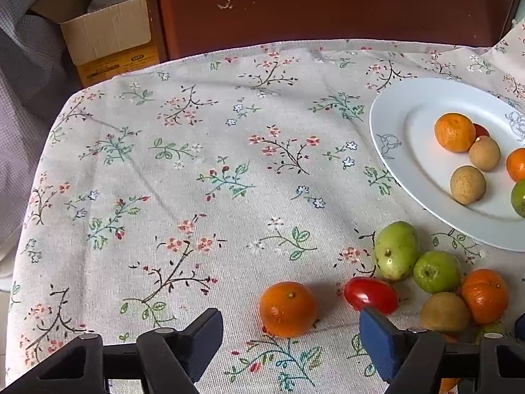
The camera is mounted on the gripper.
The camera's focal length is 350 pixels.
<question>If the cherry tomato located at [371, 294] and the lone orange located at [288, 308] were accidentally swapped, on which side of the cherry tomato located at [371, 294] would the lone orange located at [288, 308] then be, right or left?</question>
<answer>right</answer>
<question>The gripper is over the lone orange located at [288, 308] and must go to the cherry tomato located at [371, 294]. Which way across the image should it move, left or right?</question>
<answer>right</answer>
